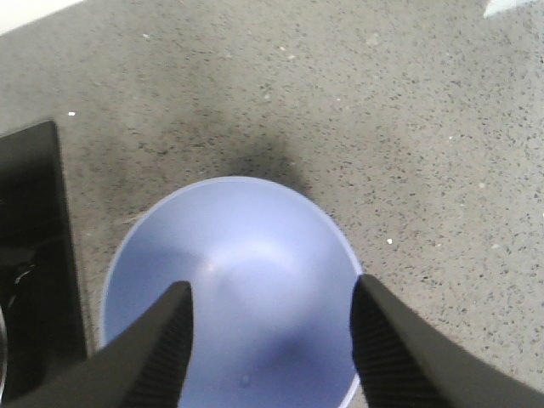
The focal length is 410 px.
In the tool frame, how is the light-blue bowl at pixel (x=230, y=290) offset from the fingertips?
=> left by 0.030 meters / down by 0.095 meters / forward by 0.153 meters
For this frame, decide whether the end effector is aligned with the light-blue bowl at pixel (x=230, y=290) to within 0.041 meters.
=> no
